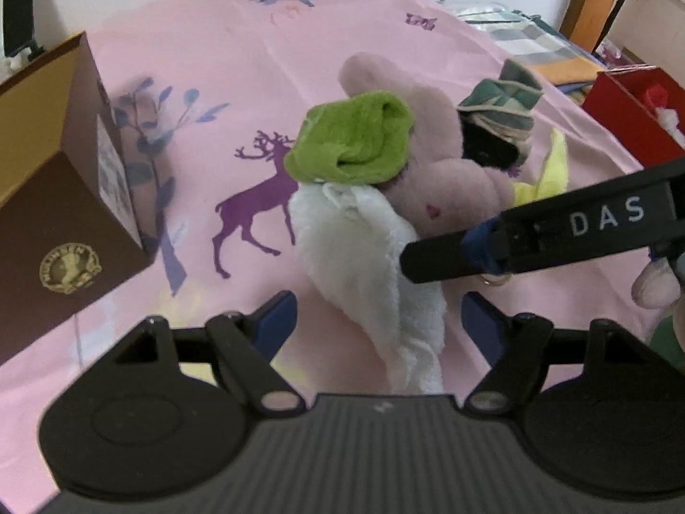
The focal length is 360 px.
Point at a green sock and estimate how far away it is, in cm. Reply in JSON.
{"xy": [352, 142], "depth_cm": 17.6}
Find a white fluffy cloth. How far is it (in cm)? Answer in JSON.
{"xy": [371, 257], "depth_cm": 15.9}
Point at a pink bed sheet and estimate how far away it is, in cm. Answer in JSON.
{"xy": [194, 37], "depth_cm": 38.0}
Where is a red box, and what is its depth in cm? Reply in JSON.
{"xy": [647, 118], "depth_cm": 38.4}
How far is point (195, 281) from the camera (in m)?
0.199
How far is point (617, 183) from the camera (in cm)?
7.2
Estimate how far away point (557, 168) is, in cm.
19.7
